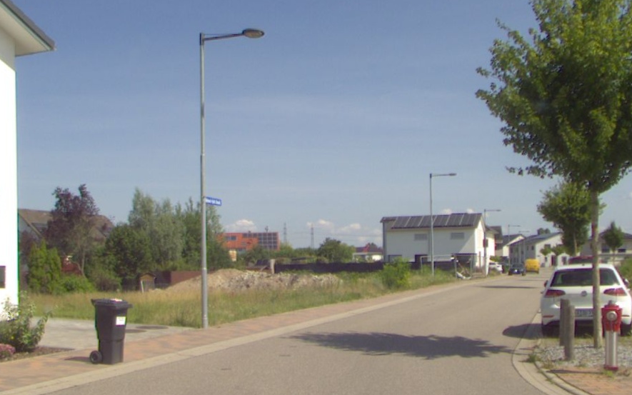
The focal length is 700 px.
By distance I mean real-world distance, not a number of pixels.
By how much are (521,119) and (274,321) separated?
868 centimetres

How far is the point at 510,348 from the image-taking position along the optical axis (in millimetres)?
13518

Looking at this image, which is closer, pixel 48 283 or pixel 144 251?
pixel 48 283

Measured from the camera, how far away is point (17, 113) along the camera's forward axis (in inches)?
553

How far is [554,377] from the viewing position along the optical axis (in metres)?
10.0

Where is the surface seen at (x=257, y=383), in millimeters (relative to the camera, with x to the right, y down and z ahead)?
(-769, 2333, 8917)

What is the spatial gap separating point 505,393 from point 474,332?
7.74 meters

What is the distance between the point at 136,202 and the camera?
256 feet

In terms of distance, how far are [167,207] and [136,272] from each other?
1170 cm

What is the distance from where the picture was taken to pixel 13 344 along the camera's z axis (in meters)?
11.1

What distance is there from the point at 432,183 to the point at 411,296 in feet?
46.8

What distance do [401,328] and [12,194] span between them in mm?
9250

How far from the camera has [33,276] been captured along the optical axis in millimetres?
50053

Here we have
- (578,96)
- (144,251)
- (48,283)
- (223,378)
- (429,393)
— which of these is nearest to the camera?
(429,393)

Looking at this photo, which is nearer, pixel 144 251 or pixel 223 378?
pixel 223 378

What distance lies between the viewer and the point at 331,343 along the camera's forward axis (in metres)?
13.8

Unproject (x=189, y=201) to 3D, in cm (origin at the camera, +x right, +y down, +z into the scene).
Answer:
(-1431, 44, 7836)

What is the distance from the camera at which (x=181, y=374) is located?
9528 millimetres

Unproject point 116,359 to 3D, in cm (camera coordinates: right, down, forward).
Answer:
(-301, 235, 1022)

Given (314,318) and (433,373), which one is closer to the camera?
(433,373)

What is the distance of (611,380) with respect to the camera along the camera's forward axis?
31.1 feet

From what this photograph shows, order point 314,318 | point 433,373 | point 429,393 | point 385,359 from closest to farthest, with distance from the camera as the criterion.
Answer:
1. point 429,393
2. point 433,373
3. point 385,359
4. point 314,318

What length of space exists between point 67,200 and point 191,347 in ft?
156
